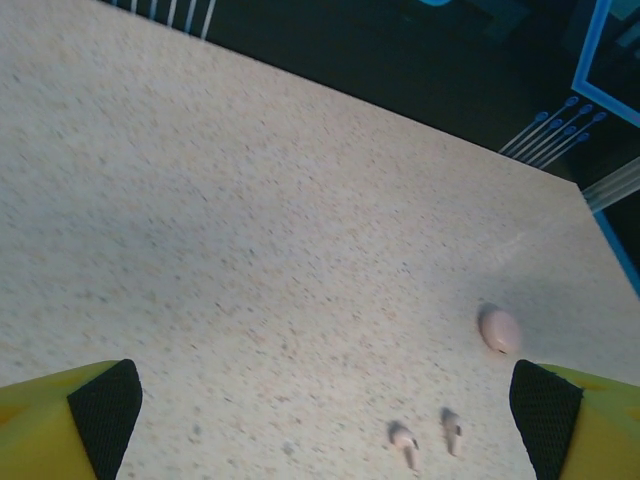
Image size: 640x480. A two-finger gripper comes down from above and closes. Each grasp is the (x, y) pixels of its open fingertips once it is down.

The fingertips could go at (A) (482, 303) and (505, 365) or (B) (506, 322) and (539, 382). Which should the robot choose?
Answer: A

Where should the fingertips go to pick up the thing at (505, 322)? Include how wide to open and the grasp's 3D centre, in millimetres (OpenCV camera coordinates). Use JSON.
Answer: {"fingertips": [[480, 304], [511, 364]], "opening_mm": 69, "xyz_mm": [191, 102, 420]}

